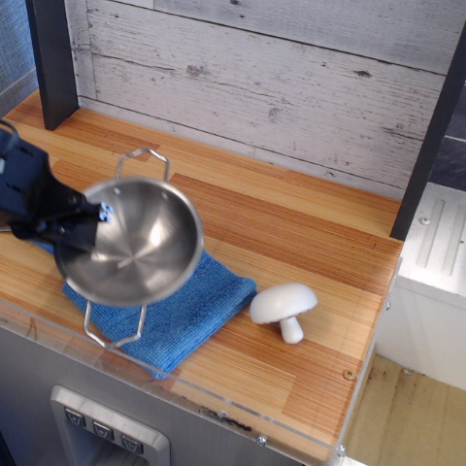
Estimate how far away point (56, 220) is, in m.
0.36
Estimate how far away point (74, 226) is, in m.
0.37
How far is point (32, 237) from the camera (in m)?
0.38
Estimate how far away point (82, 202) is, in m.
0.33
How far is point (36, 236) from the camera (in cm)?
38.1
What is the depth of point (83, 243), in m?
0.38
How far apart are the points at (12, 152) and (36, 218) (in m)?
0.04
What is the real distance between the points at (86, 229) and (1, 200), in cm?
7.1
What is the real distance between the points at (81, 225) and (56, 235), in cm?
1.7
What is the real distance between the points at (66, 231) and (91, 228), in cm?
3.3
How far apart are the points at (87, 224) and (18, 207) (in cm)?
5.8
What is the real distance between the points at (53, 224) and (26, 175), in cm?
3.5
